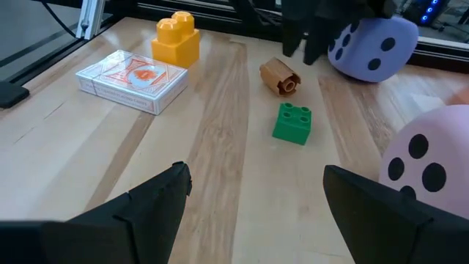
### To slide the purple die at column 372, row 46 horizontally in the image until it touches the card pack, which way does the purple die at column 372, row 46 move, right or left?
Left

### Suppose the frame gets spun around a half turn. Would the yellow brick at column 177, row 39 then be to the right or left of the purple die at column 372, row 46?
Right

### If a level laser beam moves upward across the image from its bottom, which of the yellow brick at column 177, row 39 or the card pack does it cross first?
The card pack

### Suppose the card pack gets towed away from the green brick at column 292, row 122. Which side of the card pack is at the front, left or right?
Left

